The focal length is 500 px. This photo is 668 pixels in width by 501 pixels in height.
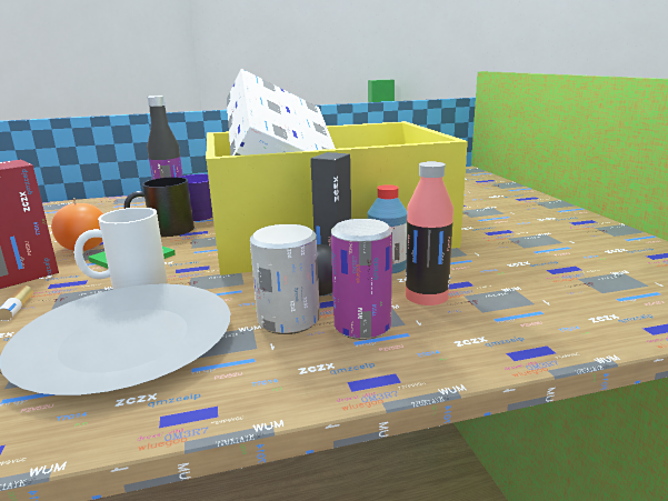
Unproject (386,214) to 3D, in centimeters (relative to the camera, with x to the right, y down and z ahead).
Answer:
(7.2, -5.0, 69.1)

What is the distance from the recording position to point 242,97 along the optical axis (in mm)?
749

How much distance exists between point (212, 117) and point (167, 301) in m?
0.688

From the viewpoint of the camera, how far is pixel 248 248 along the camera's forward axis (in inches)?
28.66

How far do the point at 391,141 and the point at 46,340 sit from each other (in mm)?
679

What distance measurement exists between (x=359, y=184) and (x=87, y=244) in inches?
17.96

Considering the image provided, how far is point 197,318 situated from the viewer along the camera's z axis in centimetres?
59.6

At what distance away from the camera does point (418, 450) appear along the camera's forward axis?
160.6 cm

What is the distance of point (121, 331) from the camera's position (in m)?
0.581

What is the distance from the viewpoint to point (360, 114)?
4.231 ft

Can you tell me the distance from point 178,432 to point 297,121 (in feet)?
1.646

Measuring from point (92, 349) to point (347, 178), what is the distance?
0.365 metres

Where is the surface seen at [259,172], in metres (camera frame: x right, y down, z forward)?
(-0.103, -0.108, 0.693)

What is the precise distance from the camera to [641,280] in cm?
67.4

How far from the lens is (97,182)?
1192 millimetres

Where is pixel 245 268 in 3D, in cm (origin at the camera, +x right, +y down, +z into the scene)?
(-13.0, 2.5, 73.7)

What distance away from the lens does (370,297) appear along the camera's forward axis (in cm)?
53.3
